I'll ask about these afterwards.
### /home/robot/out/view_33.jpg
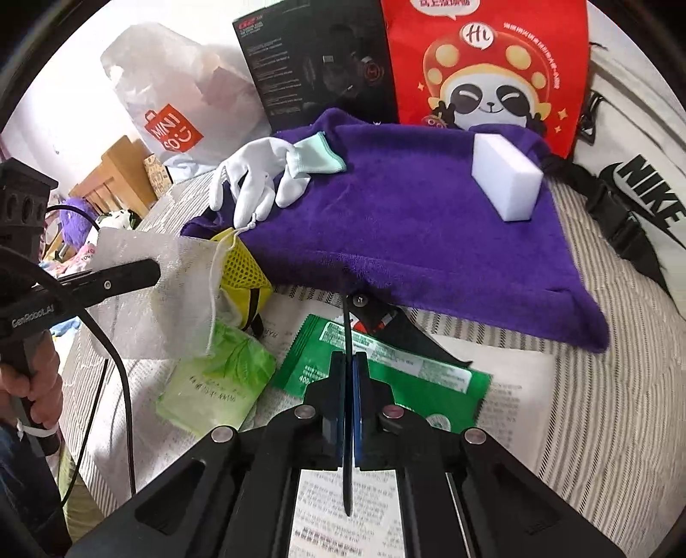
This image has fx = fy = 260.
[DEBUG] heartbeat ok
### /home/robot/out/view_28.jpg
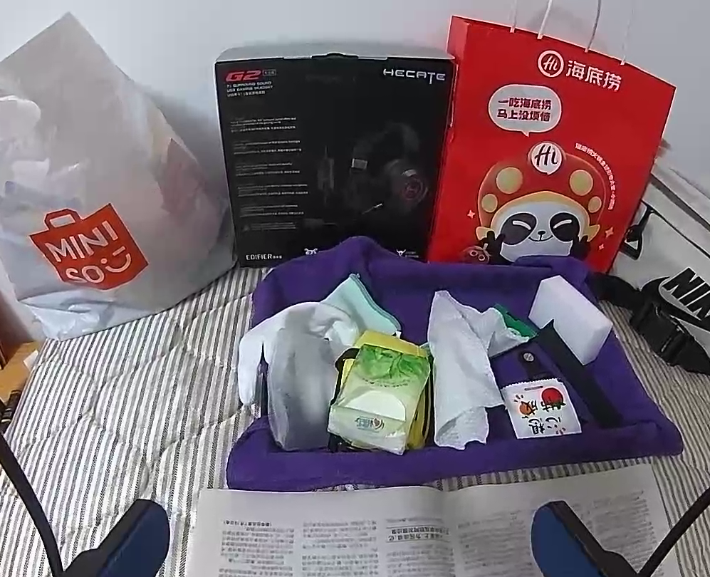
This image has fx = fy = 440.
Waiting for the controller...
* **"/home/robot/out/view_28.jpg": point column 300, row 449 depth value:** 0.293 metres
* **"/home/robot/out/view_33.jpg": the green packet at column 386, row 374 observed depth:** 0.152 metres
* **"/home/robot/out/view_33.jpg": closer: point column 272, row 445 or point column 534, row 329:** point column 272, row 445
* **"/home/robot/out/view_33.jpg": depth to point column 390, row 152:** 0.277 metres
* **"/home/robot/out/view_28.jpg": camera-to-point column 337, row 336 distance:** 0.361 metres
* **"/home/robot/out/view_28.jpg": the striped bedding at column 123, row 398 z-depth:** 0.349 metres
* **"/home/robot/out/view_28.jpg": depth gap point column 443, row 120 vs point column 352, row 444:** 0.107 metres
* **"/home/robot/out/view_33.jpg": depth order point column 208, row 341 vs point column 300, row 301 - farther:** point column 300, row 301
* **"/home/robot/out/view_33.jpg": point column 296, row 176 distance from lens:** 0.250 metres
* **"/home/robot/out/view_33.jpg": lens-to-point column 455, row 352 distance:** 0.154 metres
